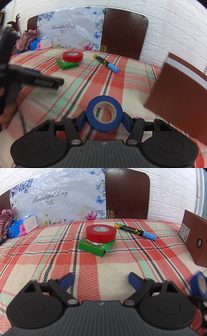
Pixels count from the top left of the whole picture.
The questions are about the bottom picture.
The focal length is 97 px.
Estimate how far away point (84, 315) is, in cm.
4.8
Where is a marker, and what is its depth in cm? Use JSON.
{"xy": [135, 231], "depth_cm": 27.1}
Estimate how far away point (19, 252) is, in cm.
20.3
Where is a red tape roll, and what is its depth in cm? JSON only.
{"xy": [101, 233], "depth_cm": 20.3}
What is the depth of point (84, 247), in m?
0.205
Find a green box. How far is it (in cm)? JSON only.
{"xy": [96, 246], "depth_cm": 19.4}
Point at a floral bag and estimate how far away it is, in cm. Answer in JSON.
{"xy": [52, 199], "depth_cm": 32.6}
